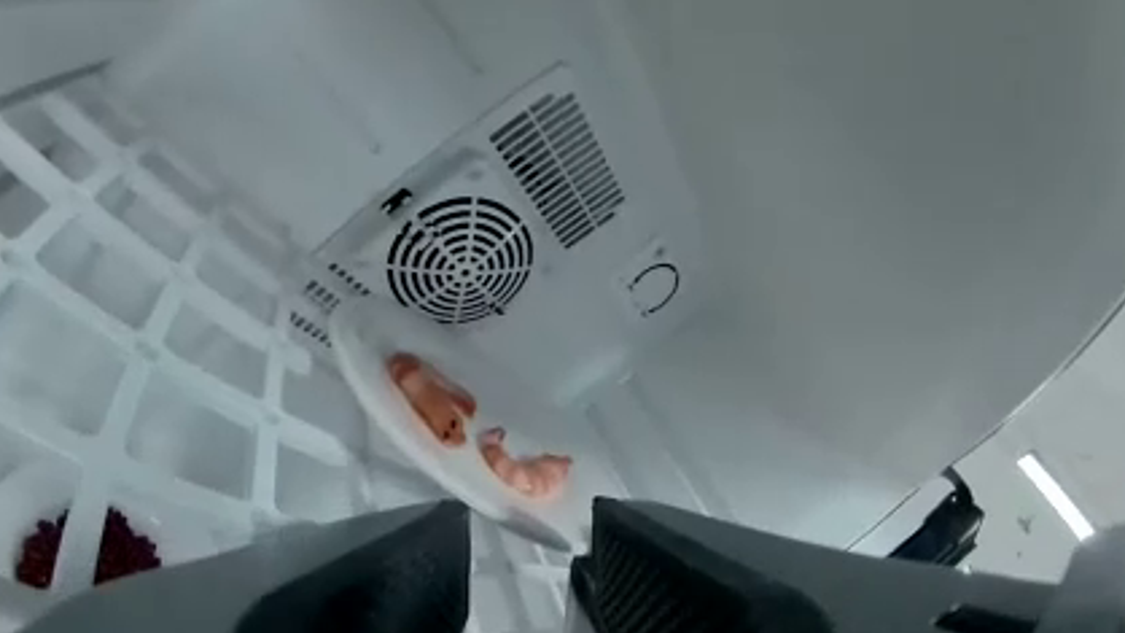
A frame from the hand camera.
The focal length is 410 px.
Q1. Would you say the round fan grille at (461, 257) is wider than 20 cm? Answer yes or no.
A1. no

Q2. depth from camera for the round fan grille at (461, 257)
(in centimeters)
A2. 20.8 cm

